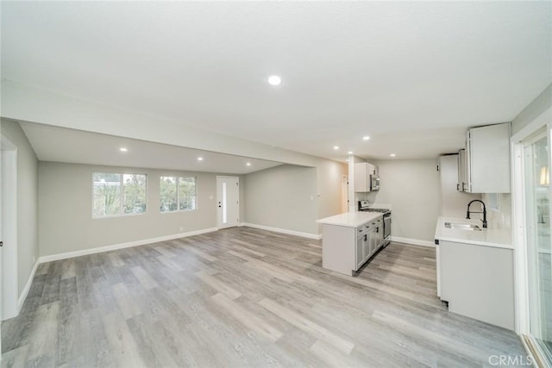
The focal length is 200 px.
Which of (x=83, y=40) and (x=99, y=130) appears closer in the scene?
(x=83, y=40)

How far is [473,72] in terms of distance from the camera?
1.49m

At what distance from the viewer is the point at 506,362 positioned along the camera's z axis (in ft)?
5.92

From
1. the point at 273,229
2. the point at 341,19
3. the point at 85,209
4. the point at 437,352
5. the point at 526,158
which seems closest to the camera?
the point at 341,19

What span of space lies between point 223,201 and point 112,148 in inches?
165

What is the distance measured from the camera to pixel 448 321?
2326 mm

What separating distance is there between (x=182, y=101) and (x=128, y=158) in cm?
359

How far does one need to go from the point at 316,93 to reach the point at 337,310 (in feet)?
8.31

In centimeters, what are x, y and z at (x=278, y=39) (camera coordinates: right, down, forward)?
(1, -83, 117)

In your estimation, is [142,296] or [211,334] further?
[142,296]

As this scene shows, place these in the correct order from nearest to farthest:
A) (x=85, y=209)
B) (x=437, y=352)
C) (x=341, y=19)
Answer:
1. (x=341, y=19)
2. (x=437, y=352)
3. (x=85, y=209)

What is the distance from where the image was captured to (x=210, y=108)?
224 cm

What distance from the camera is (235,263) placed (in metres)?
4.20

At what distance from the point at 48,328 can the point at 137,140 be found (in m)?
2.34

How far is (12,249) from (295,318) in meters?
3.57

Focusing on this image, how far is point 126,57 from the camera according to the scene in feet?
4.43

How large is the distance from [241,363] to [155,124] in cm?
276

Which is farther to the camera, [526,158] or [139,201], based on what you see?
[139,201]

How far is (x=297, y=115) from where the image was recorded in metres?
2.49

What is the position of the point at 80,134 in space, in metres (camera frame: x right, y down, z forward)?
(-3.03, -0.76, 3.18)

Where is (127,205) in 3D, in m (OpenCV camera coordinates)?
(-4.02, 0.58, 5.53)

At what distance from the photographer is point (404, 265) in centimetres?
394

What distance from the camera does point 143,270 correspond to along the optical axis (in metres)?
3.89
